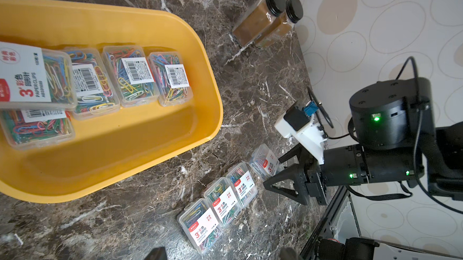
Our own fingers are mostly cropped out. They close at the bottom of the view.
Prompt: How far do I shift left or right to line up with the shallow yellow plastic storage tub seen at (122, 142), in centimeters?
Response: 13.4 centimeters left, approximately.

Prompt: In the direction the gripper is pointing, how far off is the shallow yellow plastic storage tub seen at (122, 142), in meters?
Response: Approximately 0.160 meters.

